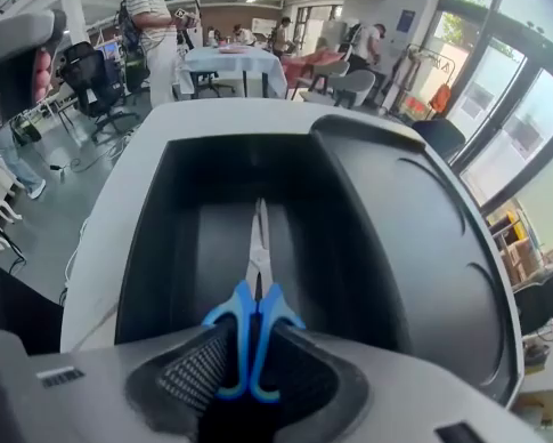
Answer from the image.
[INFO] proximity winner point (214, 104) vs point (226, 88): Point (214, 104).
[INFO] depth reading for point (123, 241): 13 centimeters.
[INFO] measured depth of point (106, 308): 10 centimeters.
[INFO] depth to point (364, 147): 13 centimeters.
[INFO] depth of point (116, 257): 12 centimeters.
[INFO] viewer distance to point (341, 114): 36 centimeters.
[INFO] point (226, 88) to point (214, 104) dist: 283 centimeters.
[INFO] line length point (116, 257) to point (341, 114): 47 centimeters.
